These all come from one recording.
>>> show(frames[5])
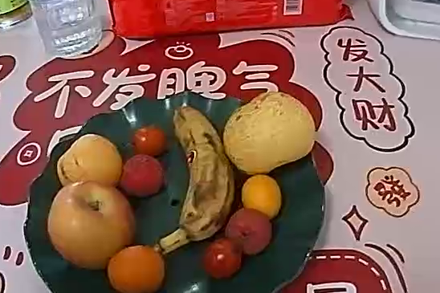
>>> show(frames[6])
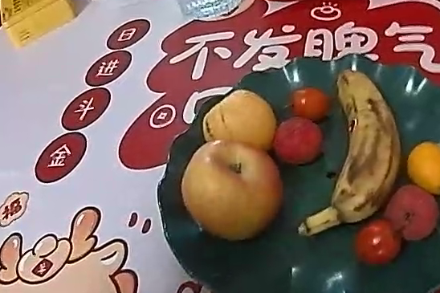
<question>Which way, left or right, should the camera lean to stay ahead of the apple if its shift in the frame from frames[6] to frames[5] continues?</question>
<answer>left</answer>
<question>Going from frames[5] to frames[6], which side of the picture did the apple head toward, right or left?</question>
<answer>right</answer>
